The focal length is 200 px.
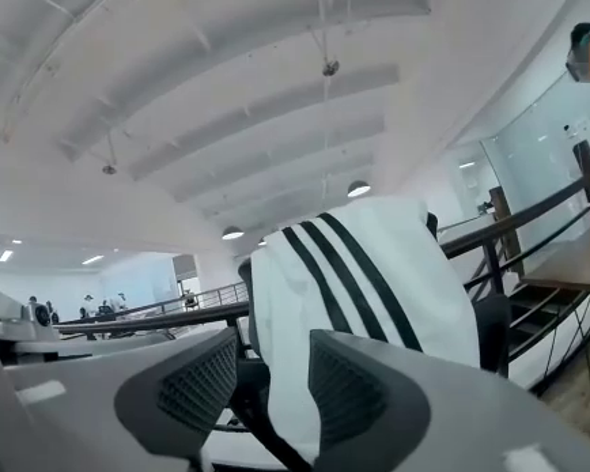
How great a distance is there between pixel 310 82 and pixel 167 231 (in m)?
4.407

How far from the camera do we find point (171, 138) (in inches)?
113.56

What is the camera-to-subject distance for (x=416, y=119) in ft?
10.292

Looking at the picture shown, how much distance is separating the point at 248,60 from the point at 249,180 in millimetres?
2895

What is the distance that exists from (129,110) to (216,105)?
126.2 centimetres

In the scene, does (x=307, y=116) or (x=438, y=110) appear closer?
(x=438, y=110)

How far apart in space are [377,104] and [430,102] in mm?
1071

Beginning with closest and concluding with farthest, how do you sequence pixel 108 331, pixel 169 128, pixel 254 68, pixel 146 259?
pixel 108 331 < pixel 254 68 < pixel 169 128 < pixel 146 259

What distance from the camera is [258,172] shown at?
15.136 feet

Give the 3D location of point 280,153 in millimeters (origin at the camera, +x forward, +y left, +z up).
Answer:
(4237, 289, 1794)

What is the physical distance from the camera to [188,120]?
8.818 feet

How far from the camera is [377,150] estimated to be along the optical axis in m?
4.935

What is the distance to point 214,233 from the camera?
6.092 m

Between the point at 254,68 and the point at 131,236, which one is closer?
the point at 254,68

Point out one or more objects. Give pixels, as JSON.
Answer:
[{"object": "striped garment", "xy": [371, 276]}]

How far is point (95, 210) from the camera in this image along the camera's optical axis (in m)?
2.749

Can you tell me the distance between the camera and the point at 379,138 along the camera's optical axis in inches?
176.59

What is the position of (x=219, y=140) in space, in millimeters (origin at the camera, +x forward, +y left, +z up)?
(3364, 1348, 1739)
